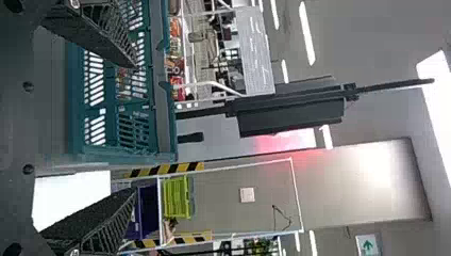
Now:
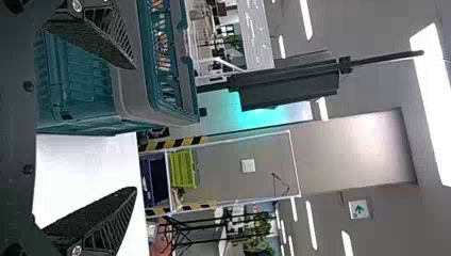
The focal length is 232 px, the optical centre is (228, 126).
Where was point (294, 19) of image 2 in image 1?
[296, 45]
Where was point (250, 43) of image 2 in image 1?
[250, 67]
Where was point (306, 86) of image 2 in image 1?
[309, 113]
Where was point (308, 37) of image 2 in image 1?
[311, 63]
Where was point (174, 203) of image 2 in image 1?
[165, 235]
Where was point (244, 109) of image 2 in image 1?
[242, 135]
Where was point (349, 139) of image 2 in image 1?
[355, 169]
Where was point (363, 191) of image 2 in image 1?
[371, 226]
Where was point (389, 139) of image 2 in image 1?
[399, 170]
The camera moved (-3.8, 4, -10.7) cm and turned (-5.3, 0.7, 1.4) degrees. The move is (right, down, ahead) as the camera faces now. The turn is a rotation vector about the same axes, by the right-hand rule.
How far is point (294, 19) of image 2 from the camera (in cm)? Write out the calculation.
In image 1: (296, 45)
Lens distortion: small
Without the rotation = (296, 45) rotated by (5.3, -0.7, -1.4) degrees = (293, 19)
Disparity in x = 293 - 294 = -1 px, too small to triangulate
Depth by eye ≈ 529.7 cm
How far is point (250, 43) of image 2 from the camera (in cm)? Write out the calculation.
In image 1: (250, 67)
Lens distortion: small
Without the rotation = (250, 67) rotated by (5.3, -0.7, -1.4) degrees = (246, 43)
Disparity in x = 246 - 250 = -4 px, too small to triangulate
Depth by eye ≈ 164.8 cm
